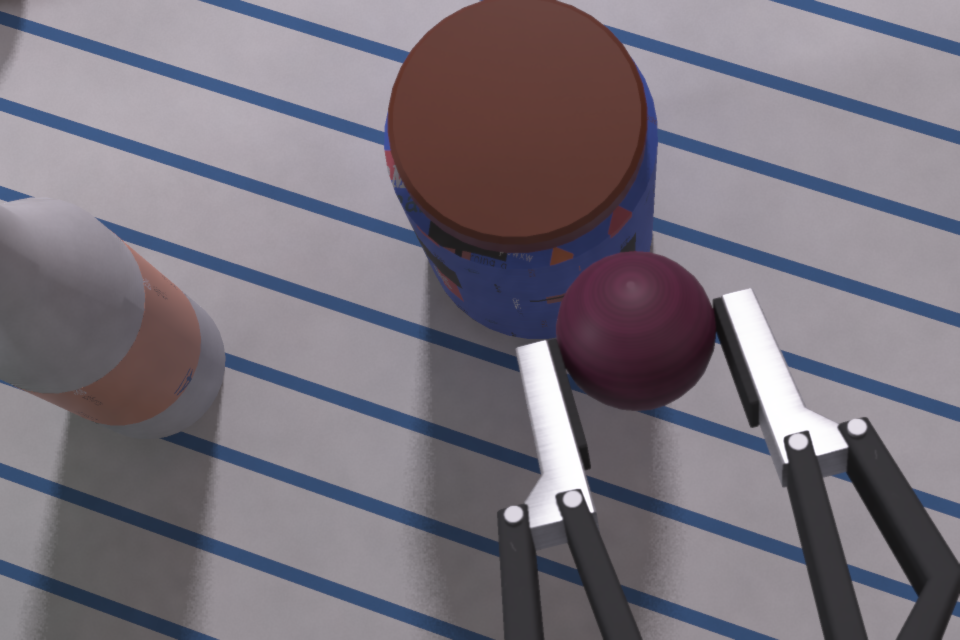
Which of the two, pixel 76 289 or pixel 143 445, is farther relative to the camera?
pixel 143 445

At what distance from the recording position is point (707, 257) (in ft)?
2.183

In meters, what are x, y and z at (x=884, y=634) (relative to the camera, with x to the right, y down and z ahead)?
(0.150, 0.116, 0.632)

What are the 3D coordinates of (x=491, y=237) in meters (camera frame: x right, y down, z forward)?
(0.004, -0.025, 0.525)

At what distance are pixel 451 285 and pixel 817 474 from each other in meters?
0.226

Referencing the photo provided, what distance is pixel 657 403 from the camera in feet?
1.479

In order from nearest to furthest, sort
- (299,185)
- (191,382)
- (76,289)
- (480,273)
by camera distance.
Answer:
(76,289) → (480,273) → (191,382) → (299,185)

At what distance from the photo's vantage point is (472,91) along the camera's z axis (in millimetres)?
534

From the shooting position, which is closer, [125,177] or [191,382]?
[191,382]

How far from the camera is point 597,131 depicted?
528 millimetres

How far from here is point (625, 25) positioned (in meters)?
0.687

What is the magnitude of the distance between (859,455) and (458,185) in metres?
0.166

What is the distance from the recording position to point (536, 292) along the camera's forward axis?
22.68 inches

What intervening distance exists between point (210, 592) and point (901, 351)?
280 mm

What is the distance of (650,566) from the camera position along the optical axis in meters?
0.644

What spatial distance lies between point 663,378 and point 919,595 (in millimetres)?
86

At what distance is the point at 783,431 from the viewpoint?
0.428 m
